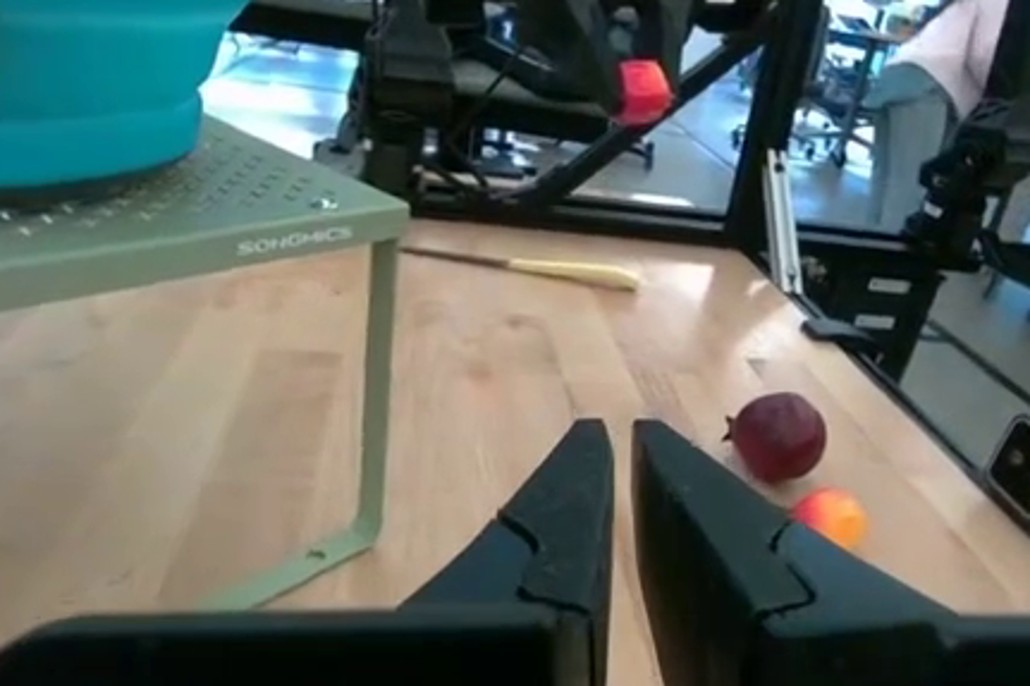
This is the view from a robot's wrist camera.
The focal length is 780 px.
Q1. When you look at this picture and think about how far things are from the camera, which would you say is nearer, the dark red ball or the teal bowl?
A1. the teal bowl

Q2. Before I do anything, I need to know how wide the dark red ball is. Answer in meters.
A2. 0.049 m

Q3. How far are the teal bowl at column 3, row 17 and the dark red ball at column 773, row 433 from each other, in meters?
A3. 0.365 m

